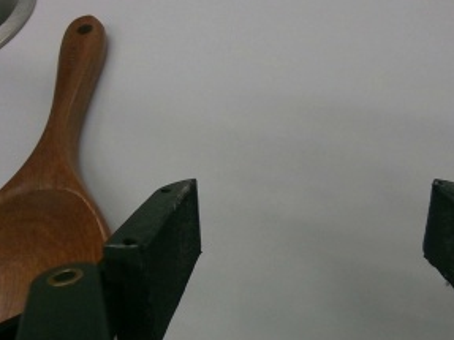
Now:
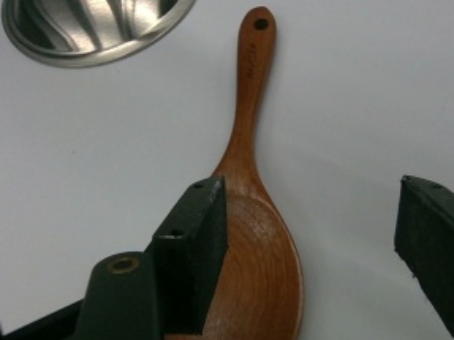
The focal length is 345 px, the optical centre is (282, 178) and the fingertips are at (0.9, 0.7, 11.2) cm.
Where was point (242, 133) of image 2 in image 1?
[55, 127]
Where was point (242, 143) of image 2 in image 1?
[54, 137]
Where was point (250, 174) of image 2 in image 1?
[60, 166]
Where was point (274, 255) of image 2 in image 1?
[84, 243]
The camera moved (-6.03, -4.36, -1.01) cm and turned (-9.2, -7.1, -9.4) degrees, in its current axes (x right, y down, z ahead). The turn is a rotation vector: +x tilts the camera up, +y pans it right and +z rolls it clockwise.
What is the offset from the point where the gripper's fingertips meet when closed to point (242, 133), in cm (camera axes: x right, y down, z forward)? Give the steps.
Same point in image 1: (55, 127)
Lens distortion: small
Corrected for the turn = (55, 127) rotated by (9.2, 7.1, 9.4) degrees = (119, 42)
Shift in x = 119 - 242 = -123 px
Pixels from centre = 119 - 282 = -163 px
Depth = (focal length * move right - pixels from centre * move ahead) / shift = (345 * (-6.03) - (-163) * (-1.01)) / (-123) = (-2080.35 - 164.63) / (-123) = -2244.98 / (-123) = 18.3 cm
Right of the camera = (x - centre x) * depth / focal length = (242 - 282) * 18.3 / 345 = -2.1 cm
Down from the camera = (y - centre y) * depth / focal length = (133 - 178) * 18.3 / 345 = -2.4 cm
From the fingertips = (right, down, depth) - fingertips = (-2.1, -2.4, 18.3) - (0.9, 0.7, 11.2) = (-3.0, -3.1, 7.1) cm
Between the fingers? no
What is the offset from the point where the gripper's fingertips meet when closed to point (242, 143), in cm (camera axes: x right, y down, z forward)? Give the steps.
Same point in image 1: (54, 137)
Lens distortion: small
Corrected for the turn = (54, 137) rotated by (9.2, 7.1, 9.4) degrees = (117, 52)
Shift in x = 117 - 242 = -125 px
Pixels from centre = 117 - 282 = -165 px
Depth = (focal length * move right - pixels from centre * move ahead) / shift = (345 * (-6.03) - (-165) * (-1.01)) / (-125) = (-2080.35 - 166.65) / (-125) = -2247 / (-125) = 18.0 cm
Right of the camera = (x - centre x) * depth / focal length = (242 - 282) * 18.0 / 345 = -2.1 cm
Down from the camera = (y - centre y) * depth / focal length = (143 - 178) * 18.0 / 345 = -1.8 cm
From the fingertips = (right, down, depth) - fingertips = (-2.1, -1.8, 18.0) - (0.9, 0.7, 11.2) = (-3.0, -2.5, 6.8) cm
Between the fingers? no
